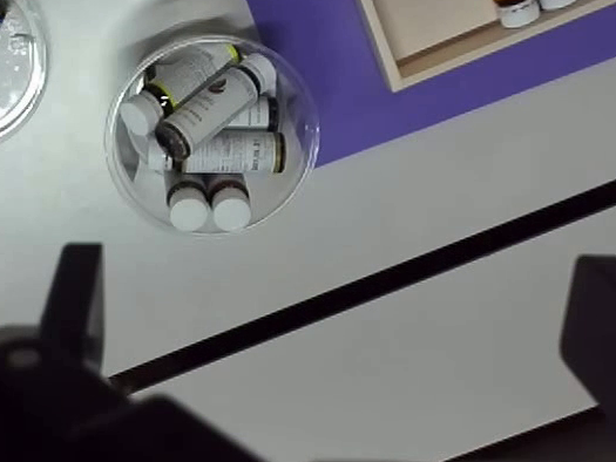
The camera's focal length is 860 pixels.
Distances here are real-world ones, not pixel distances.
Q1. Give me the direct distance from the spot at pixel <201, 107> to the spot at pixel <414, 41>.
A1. 154mm

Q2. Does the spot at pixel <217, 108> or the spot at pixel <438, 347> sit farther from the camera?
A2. the spot at pixel <438, 347>

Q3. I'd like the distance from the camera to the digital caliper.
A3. This photo doesn't show any digital caliper.

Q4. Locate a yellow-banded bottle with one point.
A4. <193, 69>

